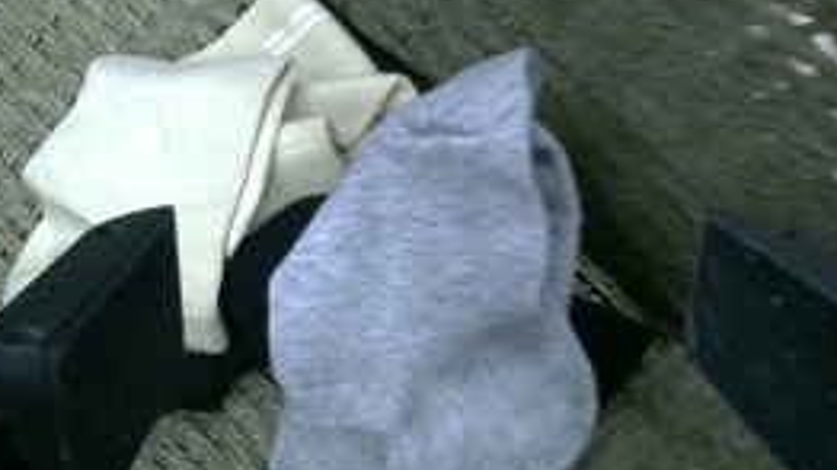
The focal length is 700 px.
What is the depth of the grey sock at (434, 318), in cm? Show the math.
Actual span ~ 7.7 cm
Edge pixels: (273, 318), (567, 318)
Apparent span = 567 - 273 = 294 px
Depth = focal length * actual span / apparent span = 700 * 7.7 / 294 = 18.3 cm
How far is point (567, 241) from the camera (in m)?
0.194
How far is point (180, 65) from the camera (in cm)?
21.7
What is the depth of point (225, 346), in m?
0.212
